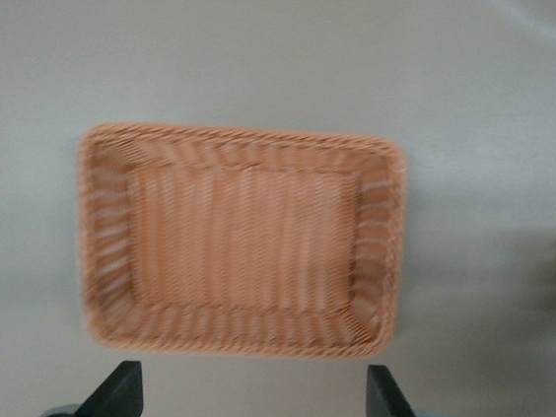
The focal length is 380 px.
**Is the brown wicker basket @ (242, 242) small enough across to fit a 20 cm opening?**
no

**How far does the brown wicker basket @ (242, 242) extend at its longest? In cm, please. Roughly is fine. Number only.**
34

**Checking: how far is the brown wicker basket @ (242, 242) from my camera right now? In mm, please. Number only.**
467

